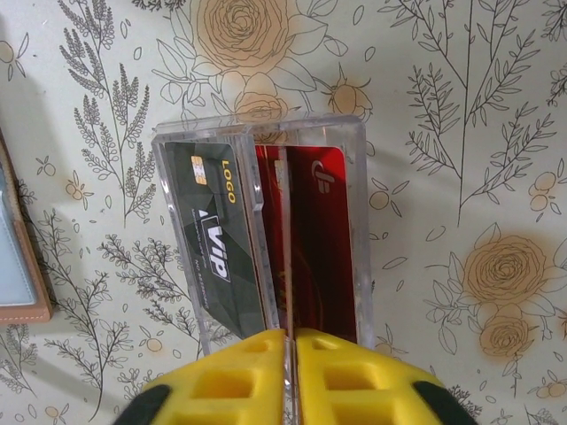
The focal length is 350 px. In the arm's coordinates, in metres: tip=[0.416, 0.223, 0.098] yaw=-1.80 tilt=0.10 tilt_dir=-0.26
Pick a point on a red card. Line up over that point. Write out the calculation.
Red card: pixel (323, 248)
Where the gripper would land: (288, 281)
Offset right in the picture ≈ 0.012 m
Offset up in the picture ≈ 0.015 m
Picture right, in the arm's axes = (cos(yaw), sin(yaw)) = (cos(-1.80), sin(-1.80)) = (-0.227, -0.974)
Picture up, in the arm's axes = (-sin(yaw), cos(yaw)) = (0.974, -0.227)
Move = offset right · picture right + offset up · picture up = 0.012 · (-0.227, -0.974) + 0.015 · (0.974, -0.227) = (0.012, -0.015) m
Goal = tip + move = (0.416, 0.223) + (0.012, -0.015) = (0.428, 0.208) m
Distance to move = √(0.012² + (-0.015)²) = 0.019 m
Already lined up (within 0.02 m)? 0.019 < 0.02, so yes
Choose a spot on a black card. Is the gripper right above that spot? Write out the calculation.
Black card: pixel (213, 257)
Where the gripper would land: (288, 281)
Offset right in the picture ≈ -0.032 m
Offset up in the picture ≈ -0.002 m
Picture right, in the arm's axes = (cos(yaw), sin(yaw)) = (cos(-1.80), sin(-1.80)) = (-0.227, -0.974)
Picture up, in the arm's axes = (-sin(yaw), cos(yaw)) = (0.974, -0.227)
Move = offset right · picture right + offset up · picture up = -0.032 · (-0.227, -0.974) + (-0.002) · (0.974, -0.227) = (0.005, 0.032) m
Goal = tip + move = (0.416, 0.223) + (0.005, 0.032) = (0.421, 0.255) m
Distance to move = √(0.005² + 0.032²) = 0.032 m
Lined up (within 0.02 m)? 0.032 ≥ 0.02, so no
